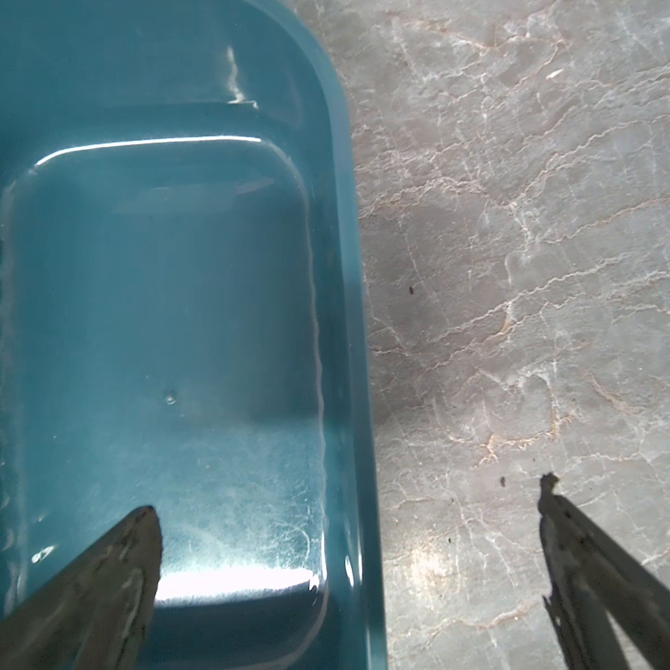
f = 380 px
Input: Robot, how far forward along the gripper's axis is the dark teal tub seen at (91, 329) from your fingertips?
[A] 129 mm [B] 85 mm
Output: [B] 85 mm
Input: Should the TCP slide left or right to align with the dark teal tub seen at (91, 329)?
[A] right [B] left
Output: [B] left
